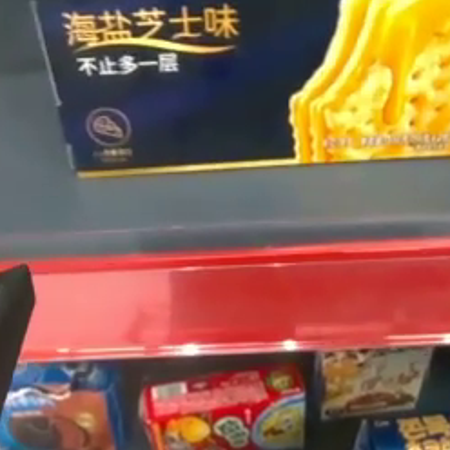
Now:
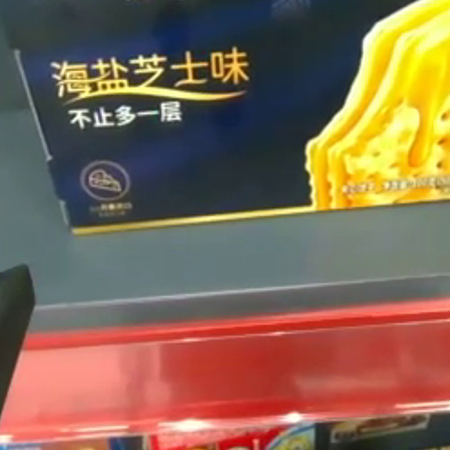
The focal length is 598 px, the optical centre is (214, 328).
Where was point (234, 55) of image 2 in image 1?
[226, 11]
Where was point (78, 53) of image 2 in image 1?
[88, 5]
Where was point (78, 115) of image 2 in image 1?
[86, 63]
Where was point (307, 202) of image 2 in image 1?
[291, 154]
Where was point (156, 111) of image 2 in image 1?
[156, 62]
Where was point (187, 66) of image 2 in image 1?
[184, 20]
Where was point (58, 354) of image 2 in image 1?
[61, 278]
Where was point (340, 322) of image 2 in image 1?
[314, 255]
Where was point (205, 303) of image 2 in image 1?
[194, 237]
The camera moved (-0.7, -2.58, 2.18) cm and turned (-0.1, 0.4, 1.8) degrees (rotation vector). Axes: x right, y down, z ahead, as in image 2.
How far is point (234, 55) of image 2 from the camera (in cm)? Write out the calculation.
In image 1: (226, 11)
Lens distortion: small
With the camera's turn undone = (226, 11) rotated by (0.1, -0.4, -1.8) degrees = (212, 10)
Disparity in y = 10 - 55 = -45 px
Pixels from centre = 10 - 328 = -318 px
Depth = (focal length * move down - pixels from centre * move ahead) / disparity = (598 * (-2.58) - (-318) * 2.18) / (-45) = (-1542.84 - (-693.24)) / (-45) = -849.6 / (-45) = 18.9 cm
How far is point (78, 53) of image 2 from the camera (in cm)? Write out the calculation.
In image 1: (88, 5)
Lens distortion: small
With the camera's turn undone = (88, 5) rotated by (0.1, -0.4, -1.8) degrees = (73, 7)
Disparity in y = 7 - 53 = -46 px
Pixels from centre = 7 - 328 = -321 px
Depth = (focal length * move down - pixels from centre * move ahead) / disparity = (598 * (-2.58) - (-321) * 2.18) / (-46) = (-1542.84 - (-699.78)) / (-46) = -843.06 / (-46) = 18.3 cm
